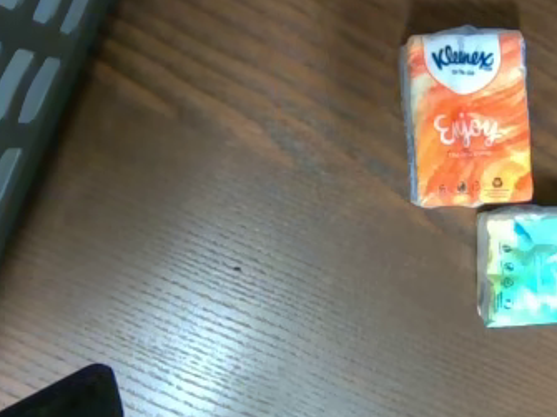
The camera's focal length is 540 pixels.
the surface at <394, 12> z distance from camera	25 cm
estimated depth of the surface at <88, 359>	28 cm
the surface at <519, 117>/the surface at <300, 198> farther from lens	the surface at <300, 198>
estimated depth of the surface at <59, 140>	27 cm
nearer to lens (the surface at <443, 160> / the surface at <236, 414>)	the surface at <443, 160>
